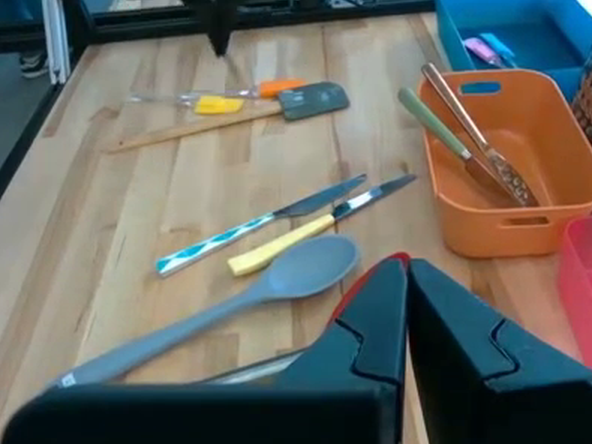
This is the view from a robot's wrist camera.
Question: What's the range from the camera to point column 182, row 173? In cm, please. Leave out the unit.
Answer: 57.3

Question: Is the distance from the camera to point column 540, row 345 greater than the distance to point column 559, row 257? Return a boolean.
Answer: False

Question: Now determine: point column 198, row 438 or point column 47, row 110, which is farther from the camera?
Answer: point column 47, row 110

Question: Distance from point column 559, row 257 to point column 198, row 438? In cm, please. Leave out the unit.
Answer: 41.1

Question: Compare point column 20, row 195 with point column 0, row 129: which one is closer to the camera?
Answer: point column 20, row 195

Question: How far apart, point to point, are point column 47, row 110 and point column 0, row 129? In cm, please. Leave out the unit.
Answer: 182.5

